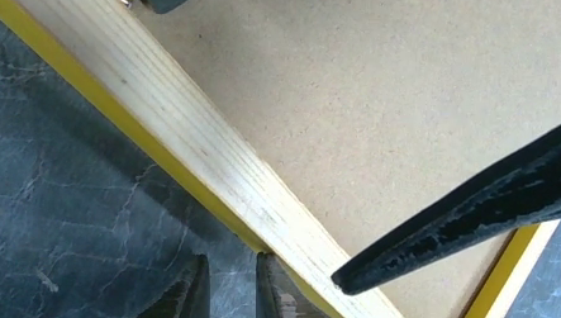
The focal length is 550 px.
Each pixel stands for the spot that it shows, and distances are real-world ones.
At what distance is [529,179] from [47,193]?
3.77 inches

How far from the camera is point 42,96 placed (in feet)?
0.373

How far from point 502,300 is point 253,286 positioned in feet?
0.407

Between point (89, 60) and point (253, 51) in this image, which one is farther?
point (253, 51)

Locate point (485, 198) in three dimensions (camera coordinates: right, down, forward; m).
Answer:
(0.027, 0.005, 0.076)

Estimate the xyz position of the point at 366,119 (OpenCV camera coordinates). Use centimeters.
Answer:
(2.5, -1.2, 16.9)

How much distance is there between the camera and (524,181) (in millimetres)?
71

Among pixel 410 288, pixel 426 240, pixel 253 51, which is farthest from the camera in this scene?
pixel 410 288

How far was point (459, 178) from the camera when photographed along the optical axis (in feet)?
0.671

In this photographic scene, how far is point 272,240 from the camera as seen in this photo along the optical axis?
5.48 inches

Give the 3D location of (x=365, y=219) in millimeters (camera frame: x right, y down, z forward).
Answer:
(27, 20, 176)

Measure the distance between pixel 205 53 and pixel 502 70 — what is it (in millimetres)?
126

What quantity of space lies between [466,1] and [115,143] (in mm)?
126

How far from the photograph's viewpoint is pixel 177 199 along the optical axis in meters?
0.141

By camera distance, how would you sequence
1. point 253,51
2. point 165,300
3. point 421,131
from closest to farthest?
point 165,300 < point 253,51 < point 421,131

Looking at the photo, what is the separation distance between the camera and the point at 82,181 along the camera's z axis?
123 mm

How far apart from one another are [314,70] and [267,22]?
2.0 centimetres

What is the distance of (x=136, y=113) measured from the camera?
108 mm

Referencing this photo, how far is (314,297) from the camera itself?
0.160 meters

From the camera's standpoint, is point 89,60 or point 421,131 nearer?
point 89,60

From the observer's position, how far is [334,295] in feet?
0.534

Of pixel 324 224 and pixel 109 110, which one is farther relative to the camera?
pixel 324 224

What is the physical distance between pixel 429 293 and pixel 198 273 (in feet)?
0.395
